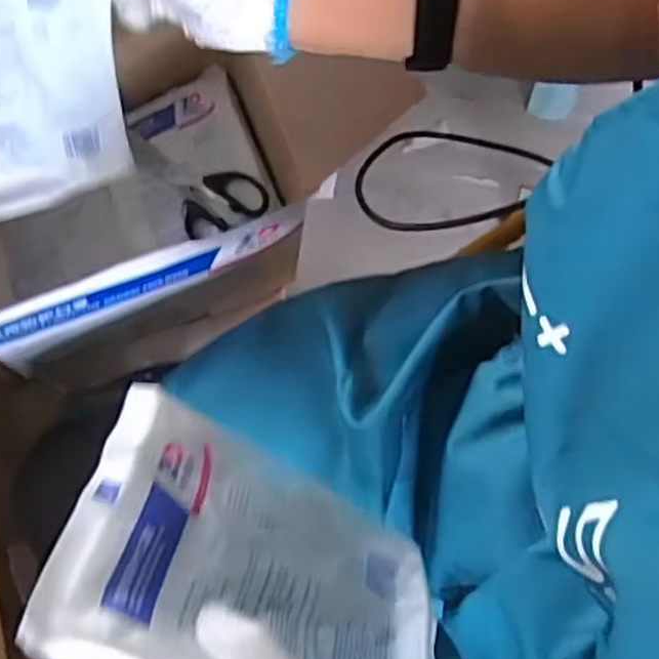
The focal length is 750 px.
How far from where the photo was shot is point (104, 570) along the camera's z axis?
1.011 feet

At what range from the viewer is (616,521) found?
0.917 ft

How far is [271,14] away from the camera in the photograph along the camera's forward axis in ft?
1.33

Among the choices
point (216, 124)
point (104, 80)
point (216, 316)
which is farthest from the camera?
point (216, 316)

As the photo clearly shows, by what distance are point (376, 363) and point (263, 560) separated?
0.560 feet

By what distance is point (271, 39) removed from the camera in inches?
16.31

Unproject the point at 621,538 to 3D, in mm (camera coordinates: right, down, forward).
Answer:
(98, 72, 275)

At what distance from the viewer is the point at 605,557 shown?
0.28 m

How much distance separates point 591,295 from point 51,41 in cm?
34.0

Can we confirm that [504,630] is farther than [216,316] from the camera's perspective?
No

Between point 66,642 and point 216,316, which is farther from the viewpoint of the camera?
point 216,316

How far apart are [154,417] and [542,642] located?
21.6 centimetres

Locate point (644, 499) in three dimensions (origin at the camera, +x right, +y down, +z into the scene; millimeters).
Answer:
(103, 57, 268)

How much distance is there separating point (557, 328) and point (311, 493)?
0.557 ft

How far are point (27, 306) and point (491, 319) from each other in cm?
30.0

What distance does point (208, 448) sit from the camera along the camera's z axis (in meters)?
0.37

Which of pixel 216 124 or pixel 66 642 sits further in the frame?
pixel 216 124

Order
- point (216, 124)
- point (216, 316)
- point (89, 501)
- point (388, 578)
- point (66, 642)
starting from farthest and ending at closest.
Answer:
point (216, 316) > point (216, 124) > point (388, 578) > point (89, 501) > point (66, 642)

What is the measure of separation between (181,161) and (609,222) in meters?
0.45

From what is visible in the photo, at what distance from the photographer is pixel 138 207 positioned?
25.49 inches

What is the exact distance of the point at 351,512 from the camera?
0.41 m

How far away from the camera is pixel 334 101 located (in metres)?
0.52

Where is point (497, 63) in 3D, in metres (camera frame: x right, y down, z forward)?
(0.087, -0.142, 0.415)
